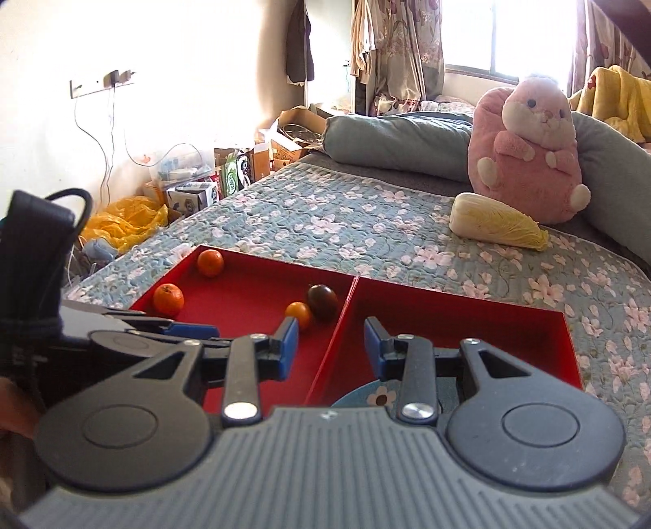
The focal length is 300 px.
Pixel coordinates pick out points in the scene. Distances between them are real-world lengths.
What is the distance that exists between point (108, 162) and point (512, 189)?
150.3 centimetres

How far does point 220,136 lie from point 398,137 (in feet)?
4.249

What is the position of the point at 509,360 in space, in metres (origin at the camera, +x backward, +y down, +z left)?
(-0.072, 0.031, -0.051)

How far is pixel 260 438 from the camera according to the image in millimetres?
48

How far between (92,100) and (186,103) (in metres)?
0.565

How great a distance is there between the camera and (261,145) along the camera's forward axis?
166.8 centimetres

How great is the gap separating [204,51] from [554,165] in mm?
1728

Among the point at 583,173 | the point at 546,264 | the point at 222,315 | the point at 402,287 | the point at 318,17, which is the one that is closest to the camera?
the point at 402,287

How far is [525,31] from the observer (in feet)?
4.865

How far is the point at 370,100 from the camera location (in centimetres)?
212.2

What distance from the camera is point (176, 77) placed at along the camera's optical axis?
123.0 cm

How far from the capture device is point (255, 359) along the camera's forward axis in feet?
0.265

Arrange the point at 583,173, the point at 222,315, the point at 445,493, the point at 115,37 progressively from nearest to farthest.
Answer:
the point at 445,493, the point at 222,315, the point at 583,173, the point at 115,37

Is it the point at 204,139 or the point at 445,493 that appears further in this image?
the point at 204,139

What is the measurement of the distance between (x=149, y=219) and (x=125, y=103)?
0.583 metres

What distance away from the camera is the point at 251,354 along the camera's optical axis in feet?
0.273

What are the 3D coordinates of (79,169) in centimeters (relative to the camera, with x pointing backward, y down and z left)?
(-92.1, -34.8, 107.5)

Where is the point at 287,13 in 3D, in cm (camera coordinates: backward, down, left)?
(-178.2, -182.9, 33.4)

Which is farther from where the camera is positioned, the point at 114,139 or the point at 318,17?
the point at 318,17

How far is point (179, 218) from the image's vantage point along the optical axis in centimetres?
109.1

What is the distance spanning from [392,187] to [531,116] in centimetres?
38.2

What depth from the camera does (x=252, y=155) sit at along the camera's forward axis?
1.662 metres

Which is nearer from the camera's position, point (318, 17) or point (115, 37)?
point (115, 37)
